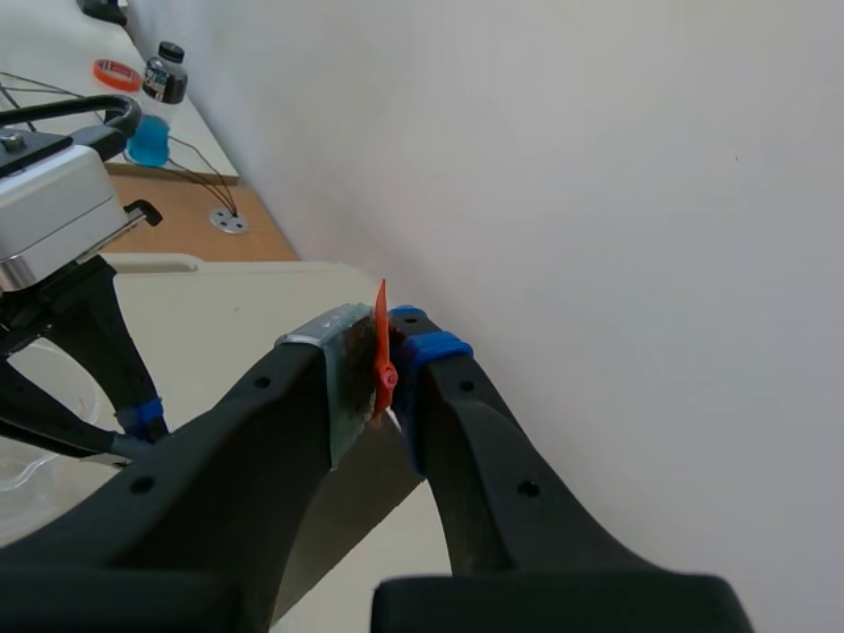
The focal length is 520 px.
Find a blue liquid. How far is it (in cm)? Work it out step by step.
Location: (148, 145)
Endpoints: (148, 115), (148, 165)
Size in pixels = 165 - 115 = 50 px
True size ~ 9.0 cm
Depth = focal length * true size / size in pixels = 520 * 9.0 / 50 = 93.6 cm
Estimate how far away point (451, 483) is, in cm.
8.6
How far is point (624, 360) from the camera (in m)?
0.61
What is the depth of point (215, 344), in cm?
48.8
